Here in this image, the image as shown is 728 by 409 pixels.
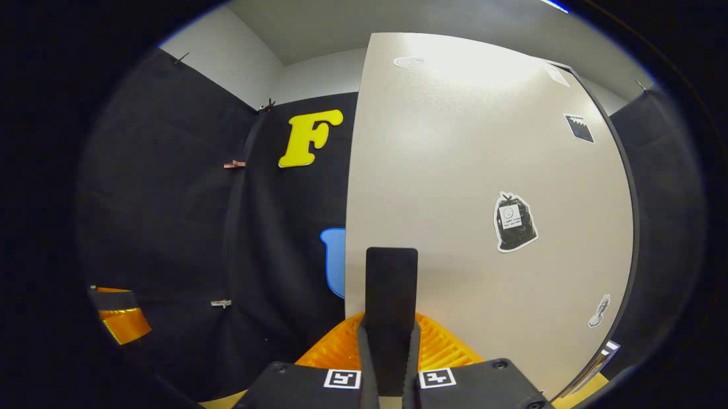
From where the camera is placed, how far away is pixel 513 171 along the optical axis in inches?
6.05

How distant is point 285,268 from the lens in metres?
0.730

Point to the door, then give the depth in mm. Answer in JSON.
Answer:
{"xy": [479, 173], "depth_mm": 160}

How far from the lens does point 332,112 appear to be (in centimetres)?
83.3

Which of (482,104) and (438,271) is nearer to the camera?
(438,271)

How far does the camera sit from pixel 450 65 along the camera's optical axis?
0.662 feet

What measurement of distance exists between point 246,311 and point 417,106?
0.996 m

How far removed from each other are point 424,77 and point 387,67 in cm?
5.5

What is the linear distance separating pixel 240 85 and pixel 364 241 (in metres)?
1.507

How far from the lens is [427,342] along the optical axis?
0.288 ft

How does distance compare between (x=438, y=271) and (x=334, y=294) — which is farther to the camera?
(x=334, y=294)

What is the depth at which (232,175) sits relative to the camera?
0.825 m

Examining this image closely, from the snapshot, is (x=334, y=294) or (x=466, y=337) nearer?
(x=466, y=337)

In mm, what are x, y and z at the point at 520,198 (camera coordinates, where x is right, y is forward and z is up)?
(135, 147, 8)

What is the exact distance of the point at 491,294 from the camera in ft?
0.430

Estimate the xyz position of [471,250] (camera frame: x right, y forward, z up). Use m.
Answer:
(0.083, 0.146, -0.040)

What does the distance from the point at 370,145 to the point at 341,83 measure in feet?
4.108

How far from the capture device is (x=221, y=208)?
2.489 ft
